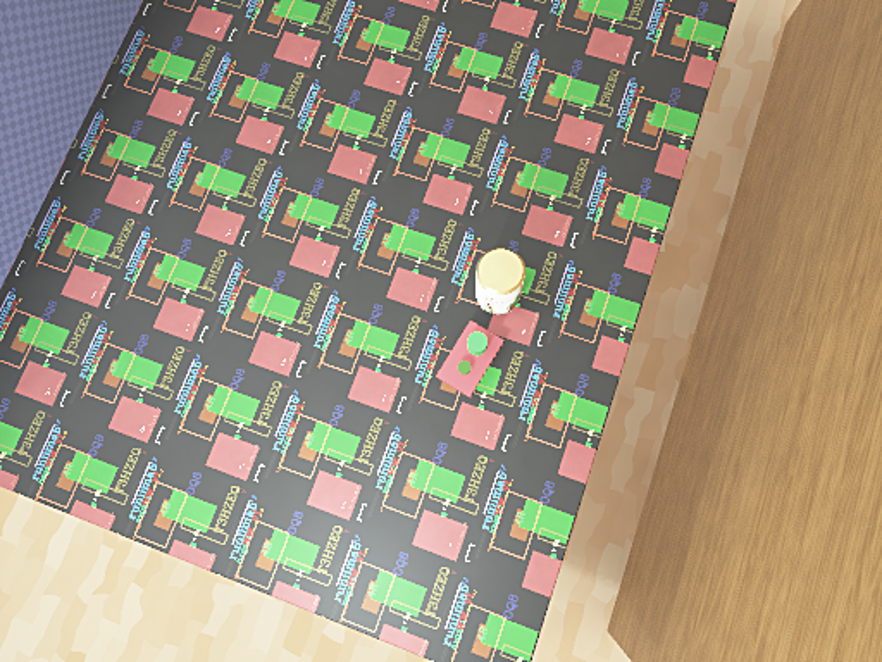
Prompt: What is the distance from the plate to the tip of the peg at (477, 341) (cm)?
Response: 3.3

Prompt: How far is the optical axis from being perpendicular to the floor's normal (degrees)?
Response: 78

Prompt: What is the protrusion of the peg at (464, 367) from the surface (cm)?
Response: 1.1

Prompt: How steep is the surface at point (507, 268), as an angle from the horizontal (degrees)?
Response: 0

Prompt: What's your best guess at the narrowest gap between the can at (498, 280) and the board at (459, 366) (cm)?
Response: 2.7

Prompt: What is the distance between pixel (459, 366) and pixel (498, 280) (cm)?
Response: 14.8

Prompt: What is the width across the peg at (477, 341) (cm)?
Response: 2.9

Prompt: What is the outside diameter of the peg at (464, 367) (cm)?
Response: 1.9

